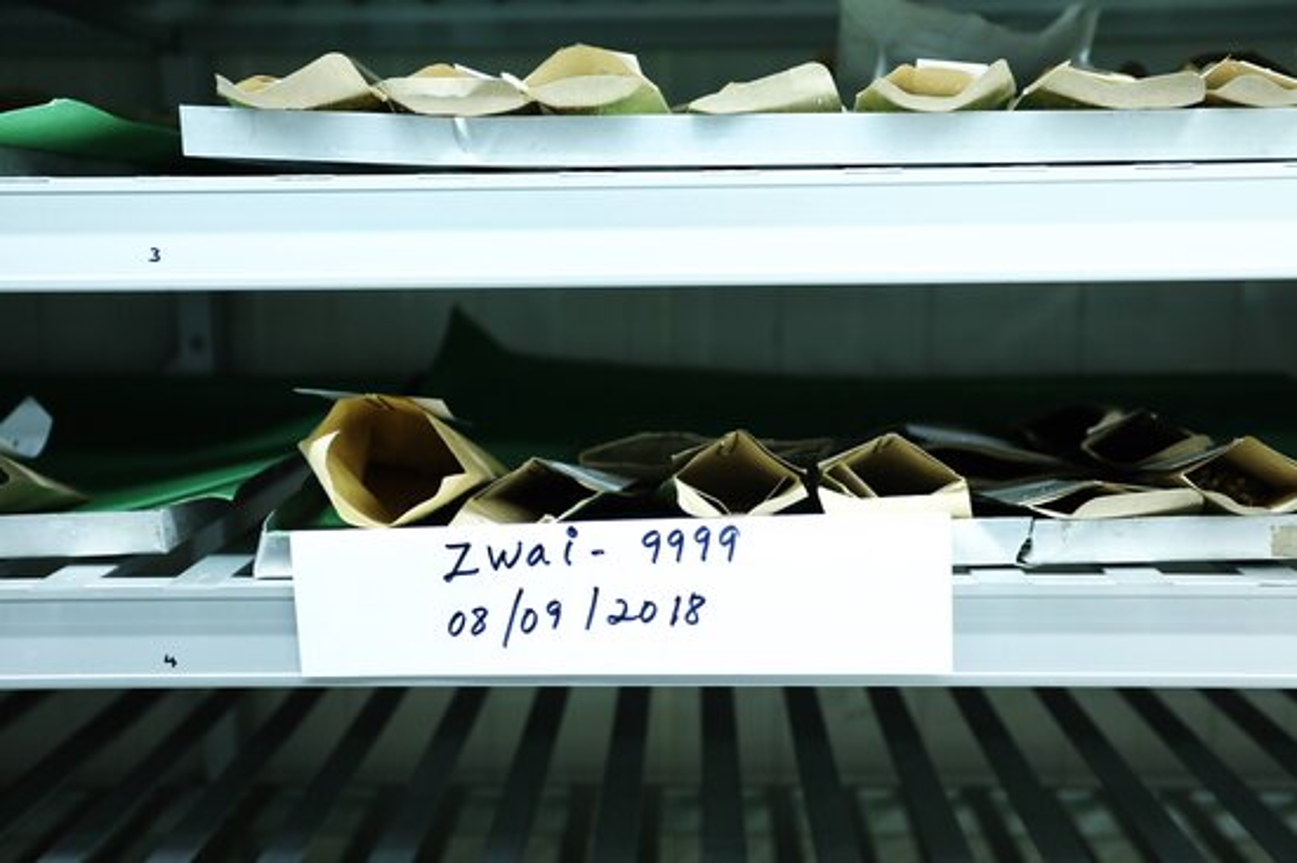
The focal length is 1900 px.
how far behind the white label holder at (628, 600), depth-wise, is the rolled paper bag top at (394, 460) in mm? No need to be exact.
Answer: 102
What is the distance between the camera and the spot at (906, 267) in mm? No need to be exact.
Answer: 593
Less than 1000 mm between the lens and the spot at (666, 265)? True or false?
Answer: true
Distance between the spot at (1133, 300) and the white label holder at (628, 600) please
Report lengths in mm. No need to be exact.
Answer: 466
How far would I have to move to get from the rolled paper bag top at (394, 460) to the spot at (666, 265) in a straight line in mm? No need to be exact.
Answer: 164
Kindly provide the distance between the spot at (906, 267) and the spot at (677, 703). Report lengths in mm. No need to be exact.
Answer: 474
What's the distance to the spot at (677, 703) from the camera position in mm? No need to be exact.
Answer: 1019
